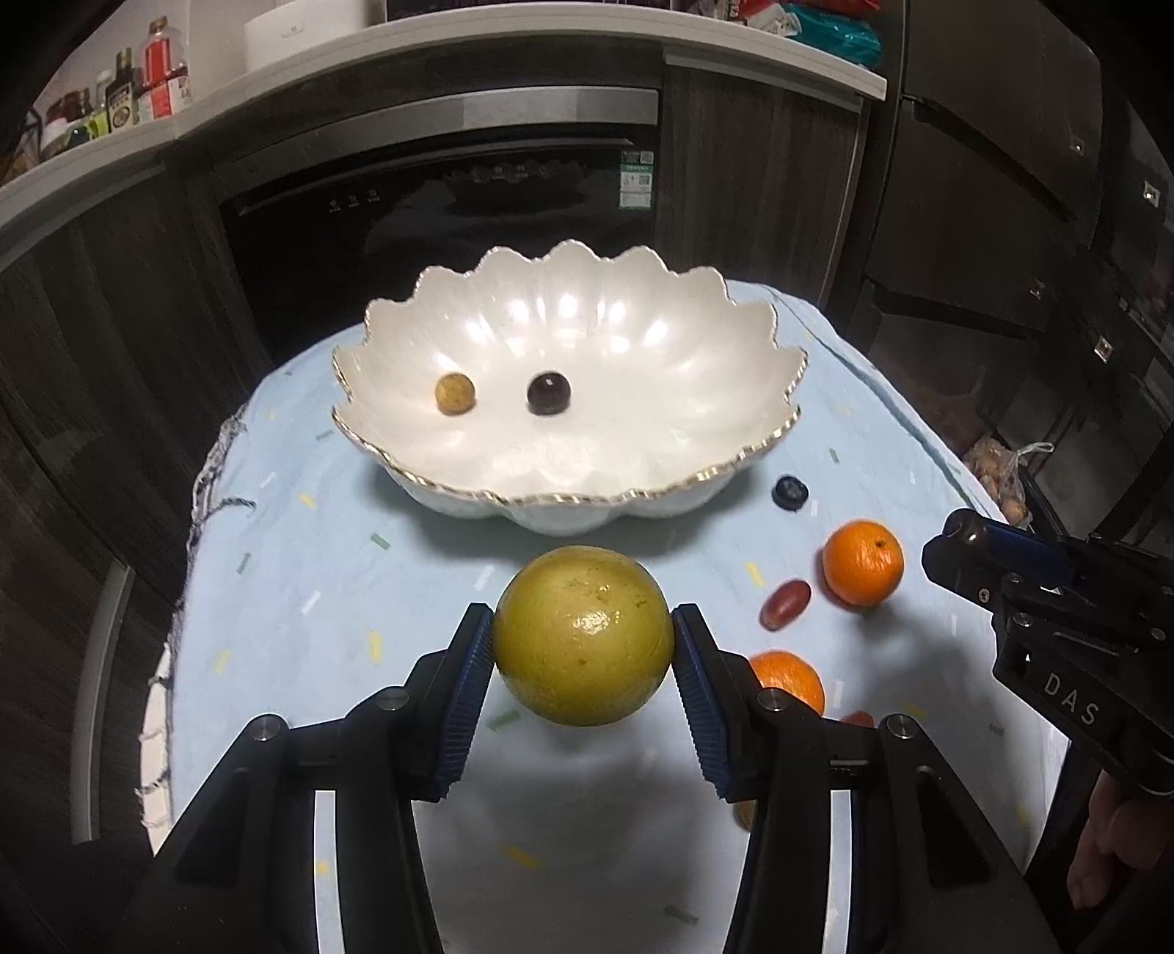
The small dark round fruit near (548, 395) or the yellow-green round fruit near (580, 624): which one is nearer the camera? the yellow-green round fruit
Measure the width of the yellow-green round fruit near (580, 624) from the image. 4 cm
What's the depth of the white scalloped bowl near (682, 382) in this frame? 31 cm
